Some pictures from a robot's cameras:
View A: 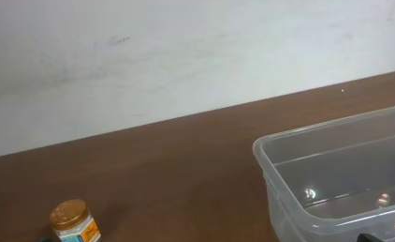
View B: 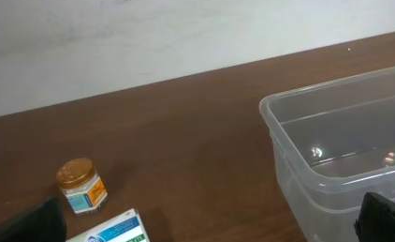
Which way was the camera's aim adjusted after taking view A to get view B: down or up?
Down.
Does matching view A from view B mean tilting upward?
Yes.
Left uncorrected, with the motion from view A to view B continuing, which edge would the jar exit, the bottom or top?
Top.
